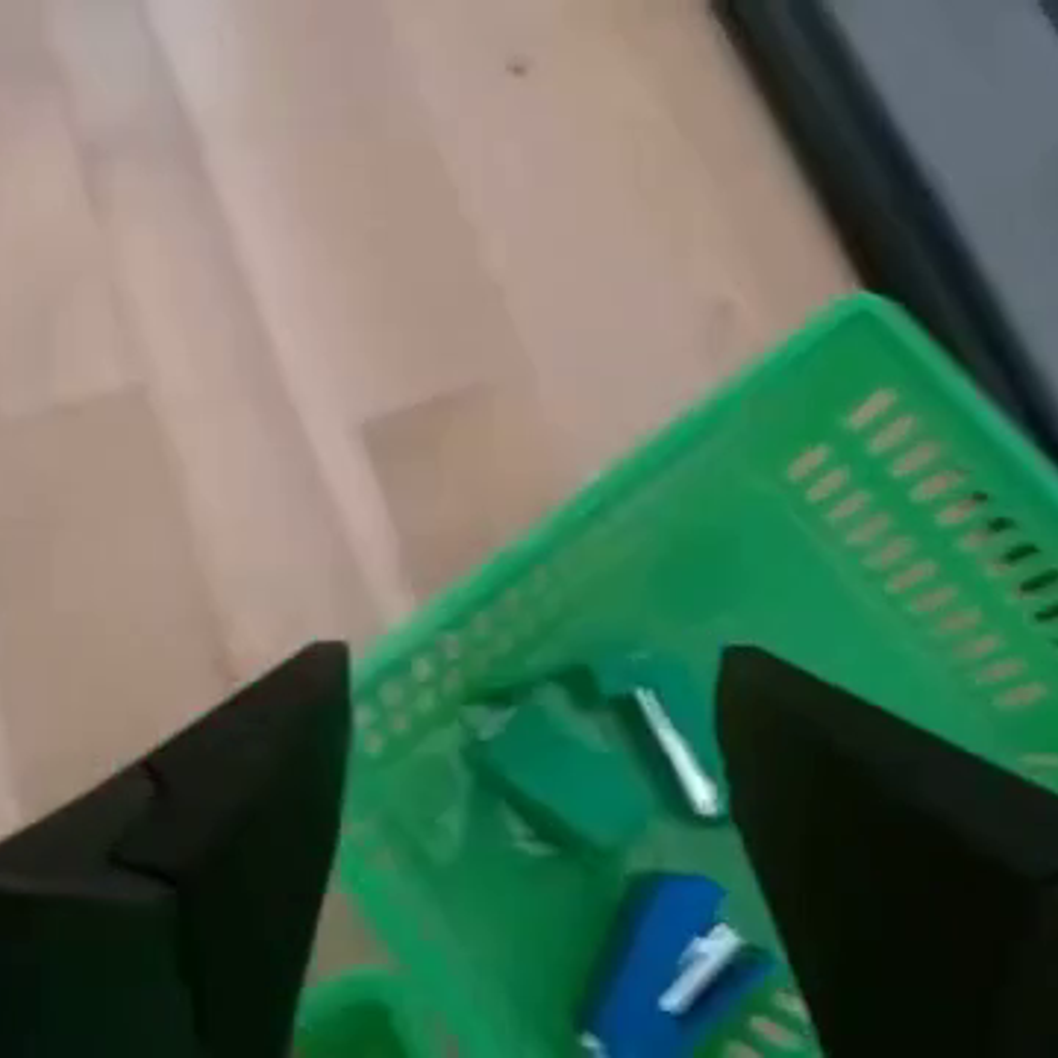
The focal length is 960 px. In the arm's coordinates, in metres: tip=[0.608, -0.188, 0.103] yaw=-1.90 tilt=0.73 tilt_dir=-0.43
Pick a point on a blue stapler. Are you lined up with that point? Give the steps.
Blue stapler: pixel (659, 956)
Where the gripper would land if lowered vertically: (463, 786)
Gap right in the image ≈ 0.038 m
Gap up in the image ≈ -0.034 m
Image right, in the arm's axes = (cos(yaw), sin(yaw)) = (cos(-1.90), sin(-1.90)) = (-0.323, -0.946)
Image up, in the arm's axes = (-sin(yaw), cos(yaw)) = (0.946, -0.323)
Move = gap right * image right + gap up * image up = 0.038 * (-0.323, -0.946) + (-0.034) * (0.946, -0.323) = (-0.044, -0.025) m
New position = tip + move = (0.608, -0.188) + (-0.044, -0.025) = (0.564, -0.213) m
Length of the move = sqrt((-0.044)^2 + (-0.025)^2) = 0.051 m
Lined up (within 0.02 m)? 0.051 >= 0.02, so no
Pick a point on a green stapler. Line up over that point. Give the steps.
Green stapler: pixel (565, 771)
Where the gripper would land if lowered vertically: (463, 786)
Gap right in the image ≈ 0.021 m
Gap up in the image ≈ 0.002 m
Image right, in the arm's axes = (cos(yaw), sin(yaw)) = (cos(-1.90), sin(-1.90)) = (-0.323, -0.946)
Image up, in the arm's axes = (-sin(yaw), cos(yaw)) = (0.946, -0.323)
Move = gap right * image right + gap up * image up = 0.021 * (-0.323, -0.946) + 0.002 * (0.946, -0.323) = (-0.005, -0.021) m
New position = tip + move = (0.608, -0.188) + (-0.005, -0.021) = (0.603, -0.209) m
Length of the move = sqrt((-0.005)^2 + (-0.021)^2) = 0.022 m
Already lined up (within 0.02 m)? 0.022 >= 0.02, so no
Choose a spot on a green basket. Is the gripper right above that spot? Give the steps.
Green basket: pixel (930, 442)
Where the gripper would land if lowered vertically: (463, 786)
Gap right in the image ≈ 0.094 m
Gap up in the image ≈ 0.066 m
Image right, in the arm's axes = (cos(yaw), sin(yaw)) = (cos(-1.90), sin(-1.90)) = (-0.323, -0.946)
Image up, in the arm's axes = (-sin(yaw), cos(yaw)) = (0.946, -0.323)
Move = gap right * image right + gap up * image up = 0.094 * (-0.323, -0.946) + 0.066 * (0.946, -0.323) = (0.032, -0.110) m
New position = tip + move = (0.608, -0.188) + (0.032, -0.110) = (0.640, -0.298) m
Length of the move = sqrt(0.032^2 + (-0.110)^2) = 0.115 m
Lined up (within 0.02 m)? 0.115 >= 0.02, so no
